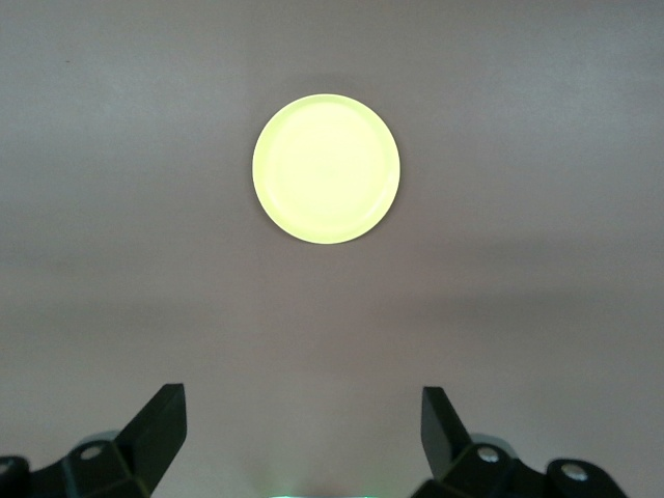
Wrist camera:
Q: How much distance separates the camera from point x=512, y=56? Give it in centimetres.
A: Around 48.9 cm.
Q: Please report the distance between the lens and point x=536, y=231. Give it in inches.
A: Its depth is about 21.1 in.
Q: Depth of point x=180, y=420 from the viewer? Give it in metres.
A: 0.147 m, roughly.
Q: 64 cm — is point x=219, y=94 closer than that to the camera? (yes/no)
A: Yes.
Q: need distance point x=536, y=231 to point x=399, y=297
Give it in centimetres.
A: I get 20.3 cm.
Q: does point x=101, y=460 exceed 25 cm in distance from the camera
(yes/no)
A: No.
